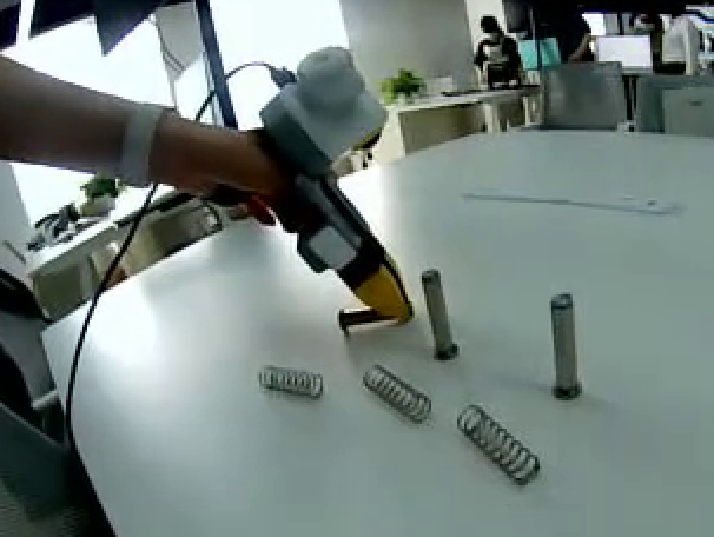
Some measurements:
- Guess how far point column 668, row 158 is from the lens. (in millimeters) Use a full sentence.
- In this image, the depth of point column 668, row 158 is roughly 689 mm.
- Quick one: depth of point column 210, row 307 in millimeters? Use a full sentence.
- In this image, the depth of point column 210, row 307 is roughly 530 mm.
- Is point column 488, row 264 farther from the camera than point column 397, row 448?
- Yes
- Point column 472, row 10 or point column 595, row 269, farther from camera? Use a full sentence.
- Of point column 472, row 10 and point column 595, row 269, the more distant from the viewpoint is point column 472, row 10.
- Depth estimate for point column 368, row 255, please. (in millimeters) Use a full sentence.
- From the viewpoint of this photo, point column 368, row 255 is 346 mm away.
